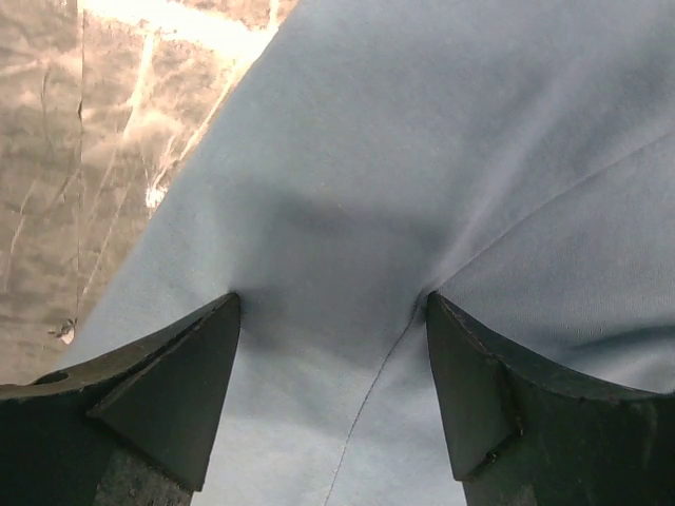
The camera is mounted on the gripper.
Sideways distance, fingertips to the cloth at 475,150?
Around 45 mm right.
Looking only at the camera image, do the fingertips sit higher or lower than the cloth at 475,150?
In the camera image, the fingertips appear lower than the cloth at 475,150.
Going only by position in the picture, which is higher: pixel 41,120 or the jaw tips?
In the picture, pixel 41,120 appears higher than the jaw tips.
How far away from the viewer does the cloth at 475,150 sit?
It's 129 mm away.
